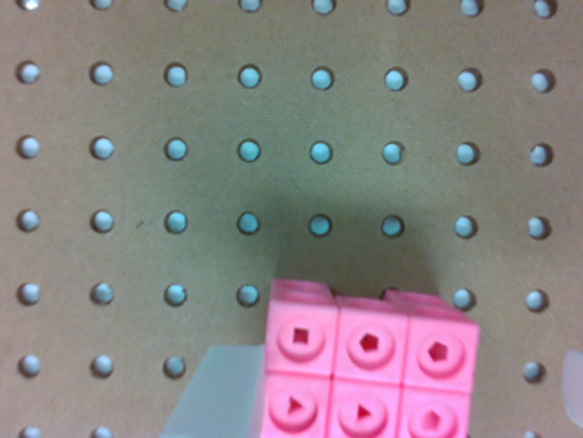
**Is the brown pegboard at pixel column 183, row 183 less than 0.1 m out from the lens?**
No

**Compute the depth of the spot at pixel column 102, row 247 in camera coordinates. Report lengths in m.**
0.188 m

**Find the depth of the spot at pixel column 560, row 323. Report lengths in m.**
0.192 m

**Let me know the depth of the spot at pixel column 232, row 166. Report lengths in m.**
0.188 m

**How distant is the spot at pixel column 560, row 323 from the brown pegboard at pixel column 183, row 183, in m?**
0.137 m

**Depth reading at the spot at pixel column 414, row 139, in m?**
0.188 m

